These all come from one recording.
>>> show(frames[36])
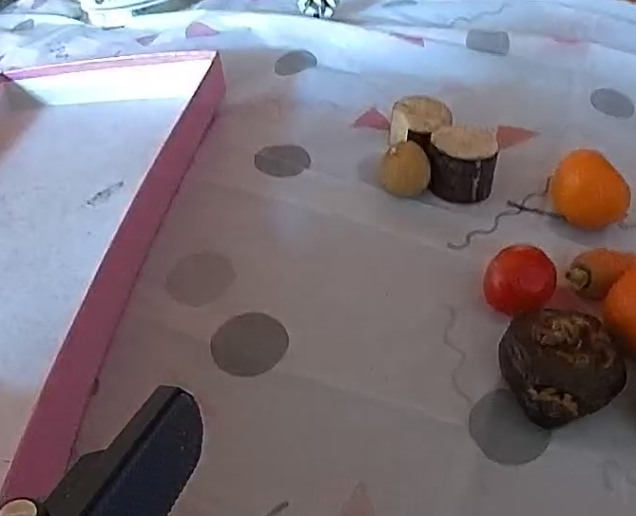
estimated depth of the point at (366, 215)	10.8 inches.
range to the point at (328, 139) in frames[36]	12.7 inches.
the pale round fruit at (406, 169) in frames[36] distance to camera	10.8 inches.
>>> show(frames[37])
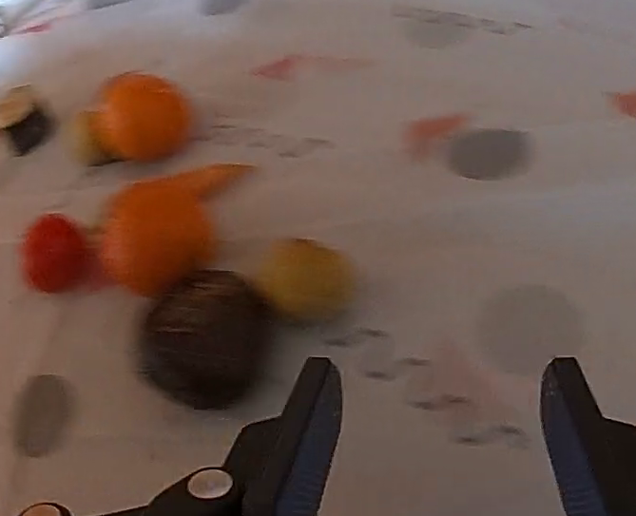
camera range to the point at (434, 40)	9.9 inches.
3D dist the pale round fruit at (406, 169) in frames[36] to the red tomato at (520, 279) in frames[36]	3.4 inches.
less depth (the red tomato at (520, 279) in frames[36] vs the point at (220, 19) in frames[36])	The red tomato at (520, 279) in frames[36].
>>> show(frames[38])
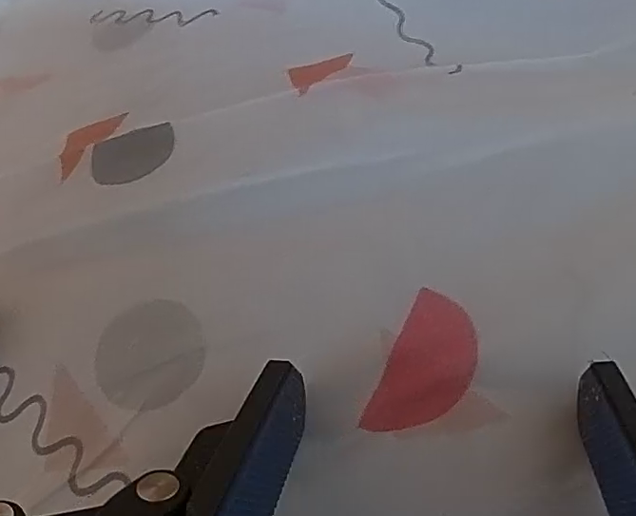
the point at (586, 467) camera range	4.1 inches.
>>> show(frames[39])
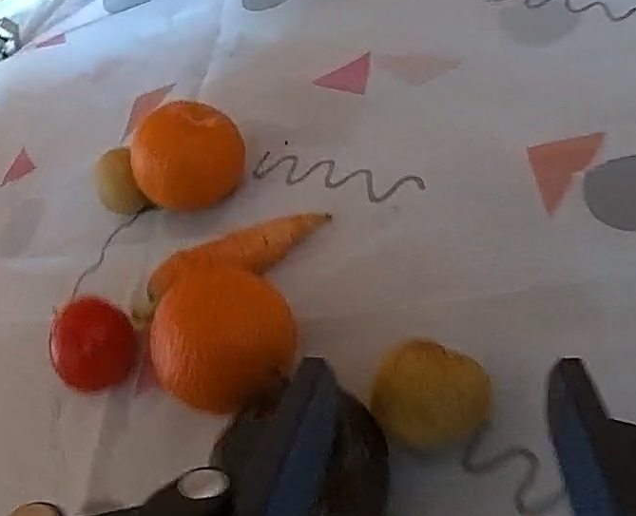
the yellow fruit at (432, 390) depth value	4.7 inches.
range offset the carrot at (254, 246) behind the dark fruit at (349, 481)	2.3 inches.
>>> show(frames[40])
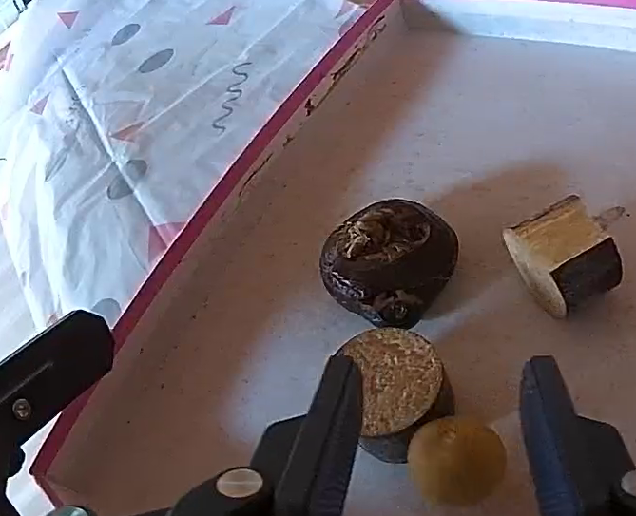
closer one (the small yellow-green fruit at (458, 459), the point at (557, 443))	The point at (557, 443).
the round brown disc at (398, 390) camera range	6.2 inches.
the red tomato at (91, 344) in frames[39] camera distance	6.6 inches.
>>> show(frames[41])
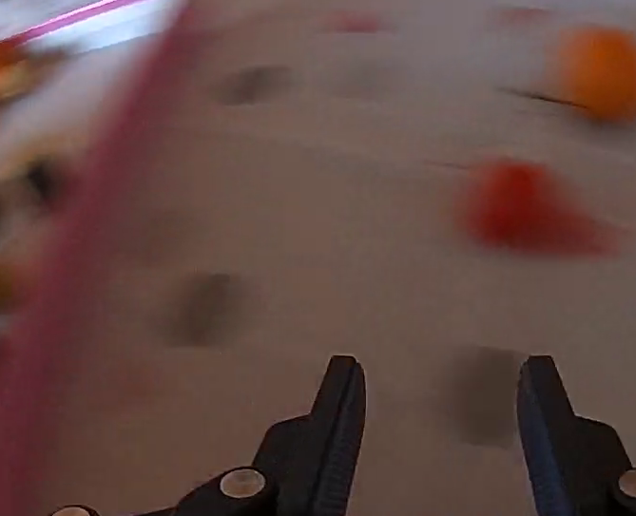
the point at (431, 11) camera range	10.7 inches.
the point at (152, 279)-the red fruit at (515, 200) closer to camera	The red fruit at (515, 200).
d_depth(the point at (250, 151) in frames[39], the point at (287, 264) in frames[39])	1.4 inches.
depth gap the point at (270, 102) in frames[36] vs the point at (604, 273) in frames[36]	5.2 inches.
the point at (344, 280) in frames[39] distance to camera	6.6 inches.
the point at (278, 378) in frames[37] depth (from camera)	6.8 inches.
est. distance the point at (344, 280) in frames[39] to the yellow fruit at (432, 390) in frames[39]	2.1 inches.
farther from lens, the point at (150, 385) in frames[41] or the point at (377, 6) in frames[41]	The point at (377, 6) in frames[41].
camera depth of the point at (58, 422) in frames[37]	7.1 inches.
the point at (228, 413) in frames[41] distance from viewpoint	7.0 inches.
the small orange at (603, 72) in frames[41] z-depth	7.3 inches.
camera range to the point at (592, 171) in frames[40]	7.9 inches.
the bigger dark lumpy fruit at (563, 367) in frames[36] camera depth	7.2 inches.
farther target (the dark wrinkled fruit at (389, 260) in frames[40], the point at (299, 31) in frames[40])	The point at (299, 31) in frames[40].
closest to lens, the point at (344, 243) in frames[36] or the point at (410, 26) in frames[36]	The point at (344, 243) in frames[36].
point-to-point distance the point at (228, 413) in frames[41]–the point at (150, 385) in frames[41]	1.3 inches.
